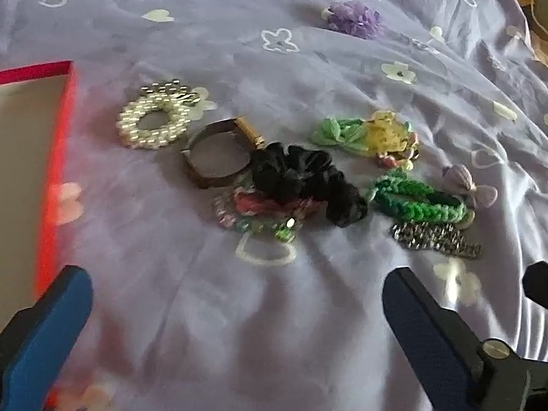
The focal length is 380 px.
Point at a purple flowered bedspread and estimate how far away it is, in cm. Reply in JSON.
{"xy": [242, 407], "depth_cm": 15.0}
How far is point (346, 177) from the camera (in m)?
0.283
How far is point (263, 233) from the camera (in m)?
0.237
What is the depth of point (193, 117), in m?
0.309
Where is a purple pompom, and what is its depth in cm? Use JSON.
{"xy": [350, 17], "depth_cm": 43.5}
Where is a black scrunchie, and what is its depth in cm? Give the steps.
Location: (296, 174)
Edges: (250, 157), (367, 202)
Span in the image = sqrt((367 - 250)^2 + (202 - 157)^2) = 125 px
True span: about 8.5 cm
Distance from the camera = focal length * true span / span in the image = 380 * 8.5 / 125 = 25.8 cm
